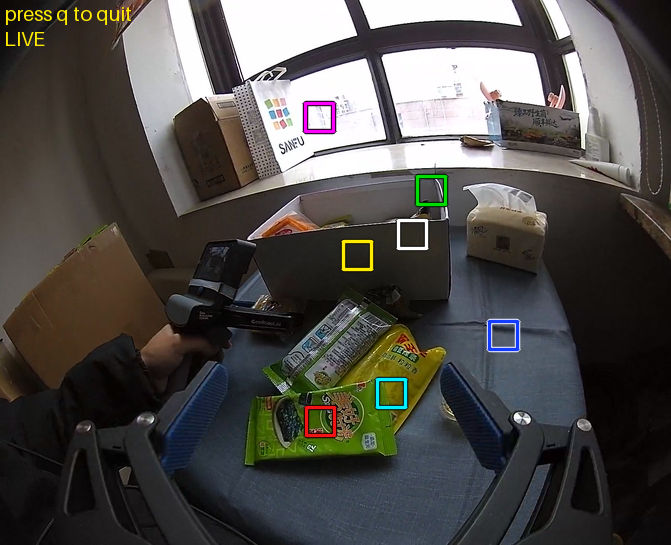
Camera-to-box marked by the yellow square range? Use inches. Approximately 13.3 inches.
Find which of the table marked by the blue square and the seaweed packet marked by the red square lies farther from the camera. The table.
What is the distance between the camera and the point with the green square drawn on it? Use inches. Approximately 17.0 inches.
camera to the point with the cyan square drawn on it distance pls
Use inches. Approximately 9.2 inches.
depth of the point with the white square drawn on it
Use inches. Approximately 11.6 inches.
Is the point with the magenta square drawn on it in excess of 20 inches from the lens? Yes.
